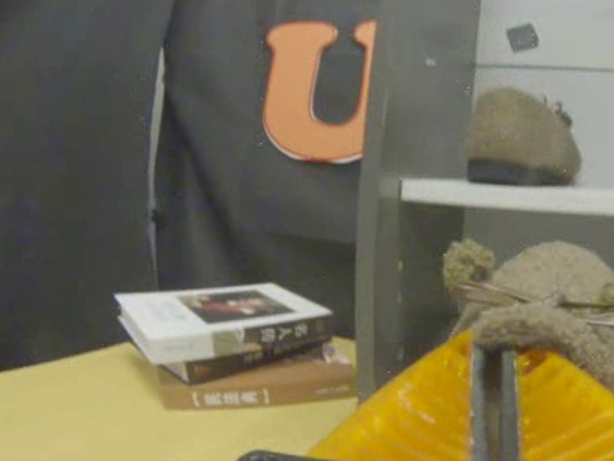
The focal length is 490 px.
From the camera's point of view, which is nearer: pixel <541, 373> or pixel <508, 23>? Answer: That would be pixel <541, 373>.
Depth reading at pixel <185, 23>? Answer: That's 38.5 in.
Which is at less depth: pixel <494, 244> or pixel <128, 228>? Answer: Pixel <494, 244> is closer to the camera.
Is the distance from the camera to pixel <140, 256> smaller than the distance from the camera to pixel <322, 314>? Write 1 for yes and 0 for no. Answer: 0
How far apart, point to point, are pixel <185, 23> and pixel <494, 244>? Answer: They're about 33.4 in apart.
If you stretched a string from pixel <140, 256> straight to pixel <322, 314>, how long would it be? Answer: Close to 21.2 in.
How far is pixel <128, 228> to pixel <541, 373>? Answer: Approximately 38.1 in.
